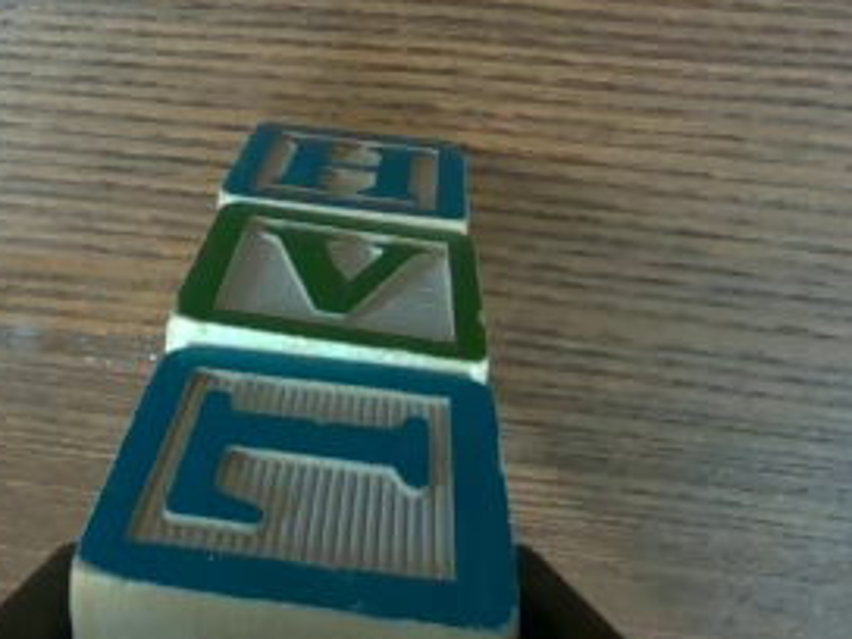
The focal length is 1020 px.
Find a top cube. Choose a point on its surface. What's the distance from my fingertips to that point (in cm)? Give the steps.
Where the fingertips would meet: pixel (295, 592), depth ≈ 9.5 cm
Top cube: pixel (380, 176), depth ≈ 12.7 cm
Ahead = object depth - fingertip depth = 12.7 - 9.5 = 3.2 cm
Right of the fingertips ≈ 1.1 cm
Down from the fingertips ≈ -4.0 cm
Distance = sqrt(ahead^2 + right^2 + down^2) = sqrt(3.2^2 + 1.1^2 + (-4.0)^2) = 5.2 cm
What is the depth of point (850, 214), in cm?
14.4
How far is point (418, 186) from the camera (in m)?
0.125
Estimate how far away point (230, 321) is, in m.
0.094
